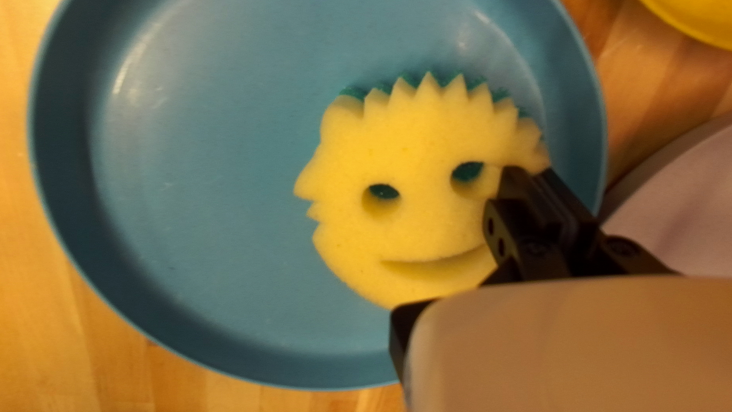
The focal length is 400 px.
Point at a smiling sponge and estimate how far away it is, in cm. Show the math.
Position in the image: (397, 179)
Endpoints: (356, 291), (465, 84)
Apparent size = sqrt((465 - 356)**2 + (291 - 84)**2) = 234 px
True size ~ 9.5 cm
Distance = focal length * true size / apparent size = 400 * 9.5 / 234 = 16.2 cm
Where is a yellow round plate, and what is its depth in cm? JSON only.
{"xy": [700, 17], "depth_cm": 16.8}
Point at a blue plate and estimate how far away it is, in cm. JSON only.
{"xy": [186, 86], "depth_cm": 17.2}
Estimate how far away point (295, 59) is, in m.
0.17
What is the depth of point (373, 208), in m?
0.17
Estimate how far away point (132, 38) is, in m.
0.16
